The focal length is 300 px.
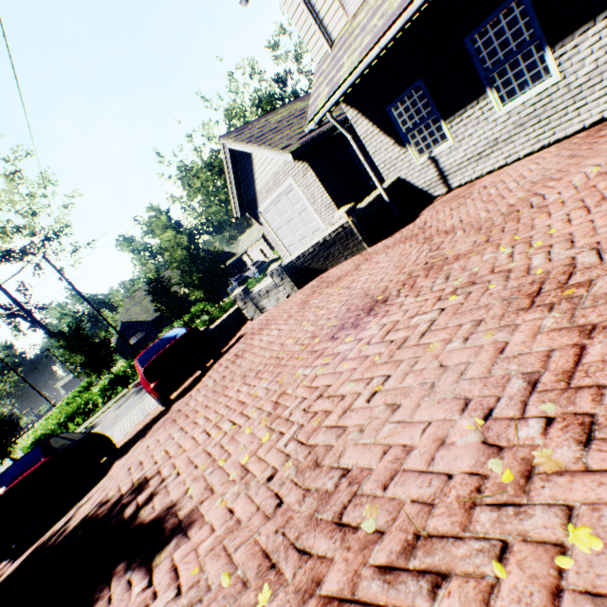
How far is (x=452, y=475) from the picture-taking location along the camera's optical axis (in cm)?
175

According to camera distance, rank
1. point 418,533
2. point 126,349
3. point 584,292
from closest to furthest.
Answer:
point 418,533, point 584,292, point 126,349

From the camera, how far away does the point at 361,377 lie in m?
3.07

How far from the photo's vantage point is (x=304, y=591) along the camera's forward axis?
1.68 metres

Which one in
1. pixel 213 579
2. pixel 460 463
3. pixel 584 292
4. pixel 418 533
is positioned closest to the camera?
pixel 418 533

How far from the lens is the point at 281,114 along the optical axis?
493 inches

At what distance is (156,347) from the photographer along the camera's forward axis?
7.88m

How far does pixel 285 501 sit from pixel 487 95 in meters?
7.85

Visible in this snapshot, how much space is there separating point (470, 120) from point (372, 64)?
97.7 inches

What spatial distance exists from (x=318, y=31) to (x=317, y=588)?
9.86m

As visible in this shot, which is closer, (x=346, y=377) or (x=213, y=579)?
(x=213, y=579)

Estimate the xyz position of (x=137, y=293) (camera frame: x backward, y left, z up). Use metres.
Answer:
(-41.97, 22.89, 1.38)

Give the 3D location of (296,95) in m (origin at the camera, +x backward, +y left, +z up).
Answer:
(-40.94, 0.96, 28.08)

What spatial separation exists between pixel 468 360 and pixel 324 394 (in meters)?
1.42

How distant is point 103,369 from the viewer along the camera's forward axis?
25.0m

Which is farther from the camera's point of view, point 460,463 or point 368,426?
point 368,426

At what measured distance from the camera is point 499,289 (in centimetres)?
299

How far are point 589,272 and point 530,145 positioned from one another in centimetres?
524

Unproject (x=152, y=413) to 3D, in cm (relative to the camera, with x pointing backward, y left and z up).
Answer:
(-1306, 651, -471)

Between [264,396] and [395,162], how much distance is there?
7.28 metres

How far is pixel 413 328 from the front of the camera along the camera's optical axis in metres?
3.27

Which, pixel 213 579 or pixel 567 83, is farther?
pixel 567 83

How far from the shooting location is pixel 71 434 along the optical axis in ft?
28.5
